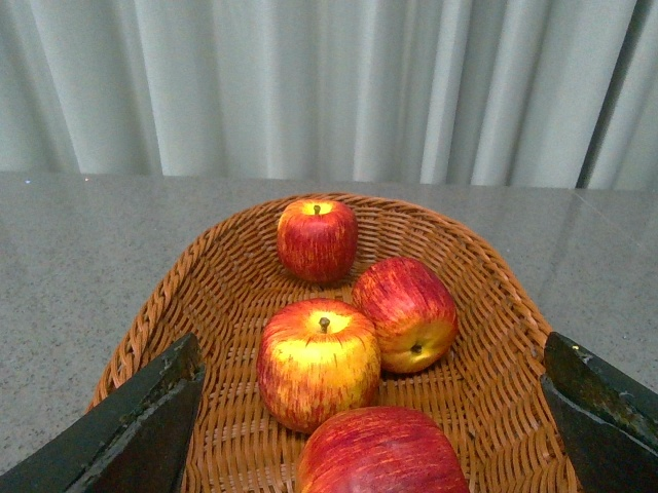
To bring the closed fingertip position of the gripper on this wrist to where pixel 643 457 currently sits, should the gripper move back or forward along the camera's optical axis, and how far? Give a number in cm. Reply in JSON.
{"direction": "back", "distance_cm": 3.2}

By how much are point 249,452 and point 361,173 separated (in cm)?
48.7

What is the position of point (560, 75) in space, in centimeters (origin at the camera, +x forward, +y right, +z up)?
(56.2, 32.1, 24.5)

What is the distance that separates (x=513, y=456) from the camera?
0.20m

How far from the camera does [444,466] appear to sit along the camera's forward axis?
0.15 metres

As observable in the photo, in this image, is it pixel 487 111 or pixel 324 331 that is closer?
pixel 324 331

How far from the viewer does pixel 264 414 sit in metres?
0.24

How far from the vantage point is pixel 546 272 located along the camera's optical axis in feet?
1.36

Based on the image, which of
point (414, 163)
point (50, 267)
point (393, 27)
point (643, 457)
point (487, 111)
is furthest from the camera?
point (414, 163)

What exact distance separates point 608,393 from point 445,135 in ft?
1.86

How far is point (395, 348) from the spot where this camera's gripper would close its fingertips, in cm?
16.4

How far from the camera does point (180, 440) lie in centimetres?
8.7

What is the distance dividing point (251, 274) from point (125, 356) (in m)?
0.16

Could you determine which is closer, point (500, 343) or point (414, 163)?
point (500, 343)

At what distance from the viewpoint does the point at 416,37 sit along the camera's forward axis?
0.55m

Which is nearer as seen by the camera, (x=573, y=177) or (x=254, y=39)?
(x=254, y=39)

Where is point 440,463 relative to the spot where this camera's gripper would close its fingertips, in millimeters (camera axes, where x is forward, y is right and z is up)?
(53, 33, -59)

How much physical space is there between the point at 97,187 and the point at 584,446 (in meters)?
0.66

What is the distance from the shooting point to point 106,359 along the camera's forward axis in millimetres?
299

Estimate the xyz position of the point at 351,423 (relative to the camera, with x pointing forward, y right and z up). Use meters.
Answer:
(0.170, 0.009, -0.071)

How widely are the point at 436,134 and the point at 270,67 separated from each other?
0.825ft

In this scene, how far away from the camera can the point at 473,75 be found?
575mm

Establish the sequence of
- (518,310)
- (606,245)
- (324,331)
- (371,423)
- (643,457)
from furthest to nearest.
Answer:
(606,245) → (518,310) → (324,331) → (371,423) → (643,457)

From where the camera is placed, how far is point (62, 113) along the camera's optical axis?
0.61m

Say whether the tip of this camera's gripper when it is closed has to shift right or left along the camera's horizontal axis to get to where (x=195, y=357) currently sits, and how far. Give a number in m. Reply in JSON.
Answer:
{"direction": "left", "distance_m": 0.039}

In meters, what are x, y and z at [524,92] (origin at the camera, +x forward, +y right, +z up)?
(0.574, 0.276, 0.225)

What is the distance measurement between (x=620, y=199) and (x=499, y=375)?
1.620ft
